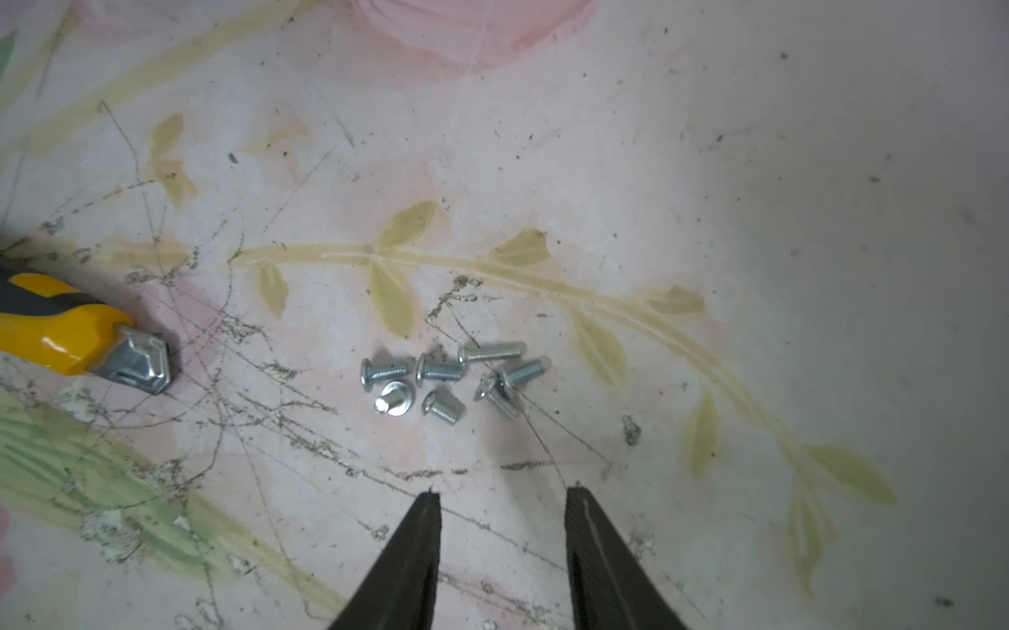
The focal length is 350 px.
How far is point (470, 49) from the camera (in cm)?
13.9
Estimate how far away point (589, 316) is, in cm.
12.8
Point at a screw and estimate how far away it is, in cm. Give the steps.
Position in the image: (436, 405)
Endpoints: (426, 396), (455, 423)
Size in pixels = sqrt((455 - 426)^2 + (423 - 396)^2) = 40 px
Actual size ≈ 1.4 cm
Depth = focal length * actual size / size in pixels = 350 * 1.4 / 40 = 12.2 cm
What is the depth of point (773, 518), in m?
0.117
